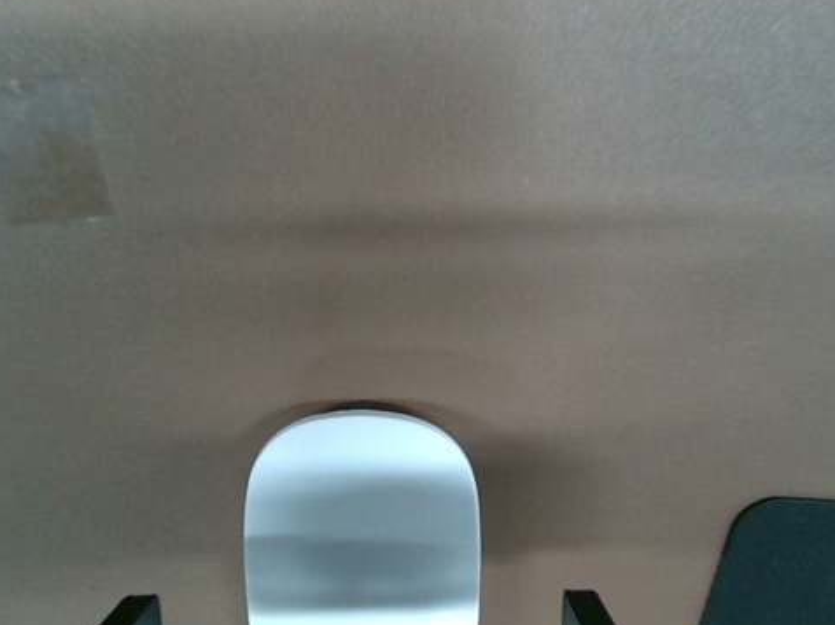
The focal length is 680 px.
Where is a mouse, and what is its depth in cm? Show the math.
Position in the image: (361, 512)
Edges: (245, 578), (478, 578)
Span in the image = 478 - 245 = 233 px
True span ≈ 6.0 cm
Depth = focal length · true span / span in the image = 680 · 6.0 / 233 = 17.5 cm
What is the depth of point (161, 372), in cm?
16.6
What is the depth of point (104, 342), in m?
0.16
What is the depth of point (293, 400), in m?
0.17
